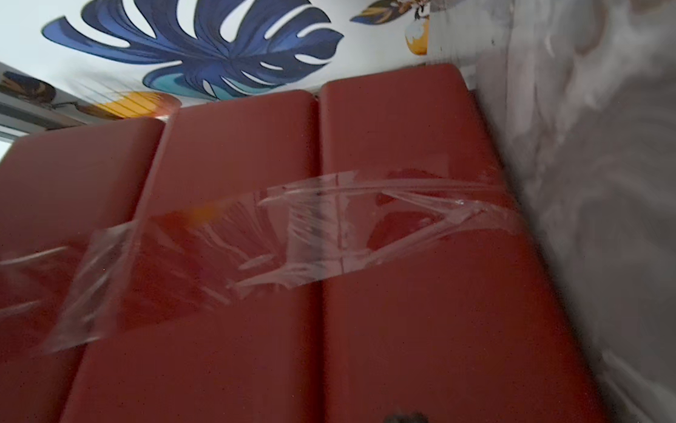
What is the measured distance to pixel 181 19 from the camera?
0.36 meters

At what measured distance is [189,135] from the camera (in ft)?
0.62

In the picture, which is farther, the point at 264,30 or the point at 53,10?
the point at 264,30

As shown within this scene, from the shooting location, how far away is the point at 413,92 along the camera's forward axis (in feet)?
0.59

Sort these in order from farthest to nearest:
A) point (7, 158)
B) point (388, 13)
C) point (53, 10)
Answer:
point (388, 13) > point (53, 10) > point (7, 158)

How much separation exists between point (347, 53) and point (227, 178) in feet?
1.02

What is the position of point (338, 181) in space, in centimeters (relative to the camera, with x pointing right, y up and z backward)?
(0.2, 1.1, -15.2)

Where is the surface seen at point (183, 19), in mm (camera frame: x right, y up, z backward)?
(-122, 148, -362)

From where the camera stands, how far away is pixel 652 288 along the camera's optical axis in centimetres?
6.7

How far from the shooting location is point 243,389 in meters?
0.11

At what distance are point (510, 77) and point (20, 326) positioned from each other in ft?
0.55

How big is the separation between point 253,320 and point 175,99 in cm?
39.3

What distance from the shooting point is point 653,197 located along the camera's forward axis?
0.208 feet

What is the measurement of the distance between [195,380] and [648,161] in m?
0.12

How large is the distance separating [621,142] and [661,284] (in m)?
0.03

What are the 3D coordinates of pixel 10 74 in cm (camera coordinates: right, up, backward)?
(-25.8, 10.4, -38.1)

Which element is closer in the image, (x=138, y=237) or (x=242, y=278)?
(x=242, y=278)

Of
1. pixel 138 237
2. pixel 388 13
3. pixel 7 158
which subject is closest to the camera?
pixel 138 237

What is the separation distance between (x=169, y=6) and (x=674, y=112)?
36.9cm

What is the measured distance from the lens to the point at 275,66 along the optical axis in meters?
0.44

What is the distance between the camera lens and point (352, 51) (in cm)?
43.1

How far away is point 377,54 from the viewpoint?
0.44 m

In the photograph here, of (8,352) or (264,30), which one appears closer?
(8,352)
